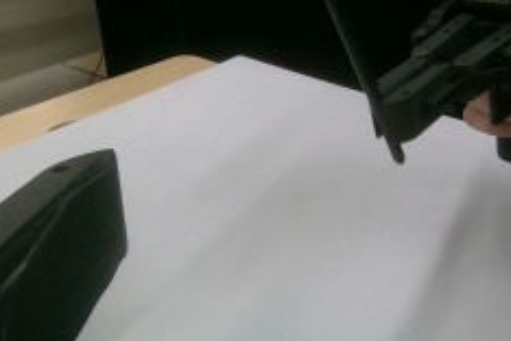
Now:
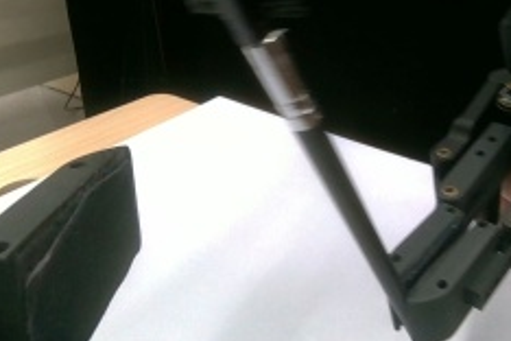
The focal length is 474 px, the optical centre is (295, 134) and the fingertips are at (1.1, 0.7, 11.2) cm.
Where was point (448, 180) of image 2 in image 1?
[421, 45]
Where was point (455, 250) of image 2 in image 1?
[418, 77]
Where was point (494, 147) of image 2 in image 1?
[457, 26]
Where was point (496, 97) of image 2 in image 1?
out of view
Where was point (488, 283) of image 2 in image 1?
[439, 98]
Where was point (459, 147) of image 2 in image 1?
[432, 28]
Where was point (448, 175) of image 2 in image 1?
[421, 43]
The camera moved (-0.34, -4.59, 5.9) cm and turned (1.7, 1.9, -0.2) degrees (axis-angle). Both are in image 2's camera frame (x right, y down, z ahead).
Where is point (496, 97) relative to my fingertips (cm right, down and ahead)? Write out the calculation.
Same point in image 1: out of view, so can't triangulate
Depth ≈ 20.2 cm
Right of the camera = (x - centre x) · depth / focal length = (496 - 295) · 20.2 / 474 = 8.6 cm
Down from the camera = (y - centre y) · depth / focal length = (97 - 134) · 20.2 / 474 = -1.6 cm
Offset = (right, down, depth) - fingertips = (8.6, -1.6, 20.2) - (1.1, 0.7, 11.2) = (7.5, -2.3, 9.0) cm
Between the fingers? no
